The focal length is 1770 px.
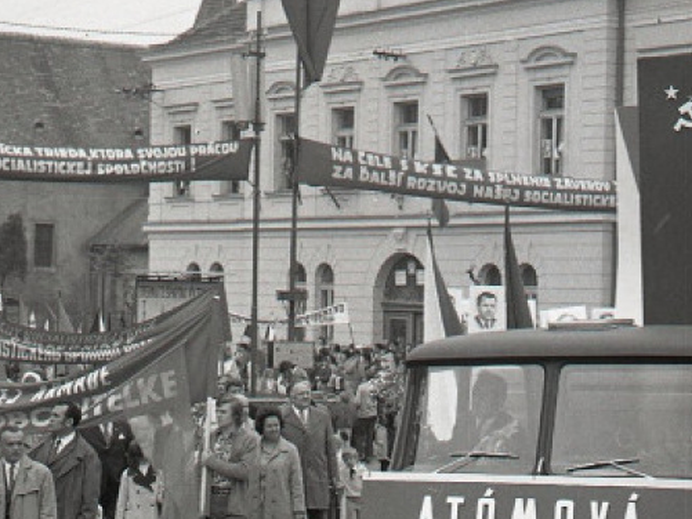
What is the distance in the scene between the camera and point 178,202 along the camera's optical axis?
52671 mm

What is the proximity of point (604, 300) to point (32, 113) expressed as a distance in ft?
130

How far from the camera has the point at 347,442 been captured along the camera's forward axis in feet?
72.7

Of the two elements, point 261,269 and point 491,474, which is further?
point 261,269

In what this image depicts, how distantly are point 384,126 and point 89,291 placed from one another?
2624 centimetres

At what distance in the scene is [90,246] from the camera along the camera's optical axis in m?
69.6

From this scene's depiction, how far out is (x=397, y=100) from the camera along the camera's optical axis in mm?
45390

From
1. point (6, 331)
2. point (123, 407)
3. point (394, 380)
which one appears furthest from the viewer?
point (394, 380)

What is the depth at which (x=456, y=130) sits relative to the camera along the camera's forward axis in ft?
143

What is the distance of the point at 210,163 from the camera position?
2013 centimetres

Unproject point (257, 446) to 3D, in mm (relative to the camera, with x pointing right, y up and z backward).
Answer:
(-727, -1540, -14504)

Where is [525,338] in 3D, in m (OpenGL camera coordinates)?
(0.99, -0.44, -9.76)

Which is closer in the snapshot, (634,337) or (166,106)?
(634,337)

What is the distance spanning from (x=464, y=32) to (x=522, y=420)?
1360 inches

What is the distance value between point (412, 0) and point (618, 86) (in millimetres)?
6784

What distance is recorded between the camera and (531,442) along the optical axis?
9379 millimetres

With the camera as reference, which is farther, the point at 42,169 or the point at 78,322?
the point at 78,322

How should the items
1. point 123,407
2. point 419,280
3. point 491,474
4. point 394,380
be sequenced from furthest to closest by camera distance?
point 419,280, point 394,380, point 123,407, point 491,474

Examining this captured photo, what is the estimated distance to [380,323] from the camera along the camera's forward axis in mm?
45554

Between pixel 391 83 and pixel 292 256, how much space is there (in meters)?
24.4

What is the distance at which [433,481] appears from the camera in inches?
373

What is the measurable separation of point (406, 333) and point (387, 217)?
3088 mm

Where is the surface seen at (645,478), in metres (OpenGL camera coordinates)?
(1.53, -1.12, -9.03)
